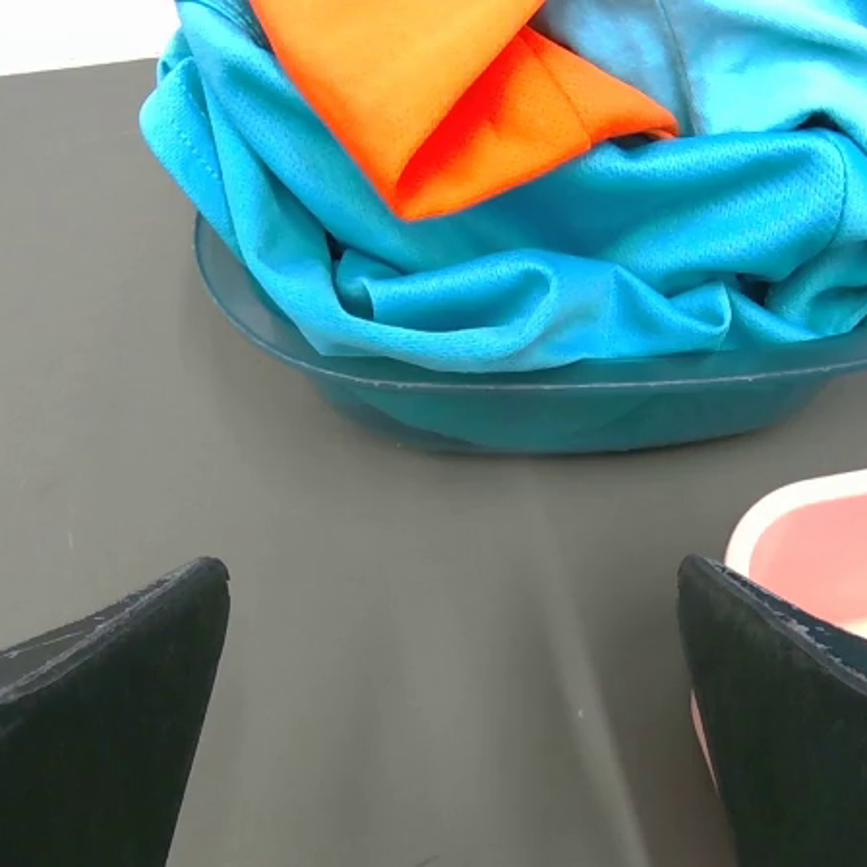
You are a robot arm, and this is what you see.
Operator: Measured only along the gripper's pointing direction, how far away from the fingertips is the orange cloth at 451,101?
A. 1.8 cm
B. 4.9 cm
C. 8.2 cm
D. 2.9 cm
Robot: C. 8.2 cm
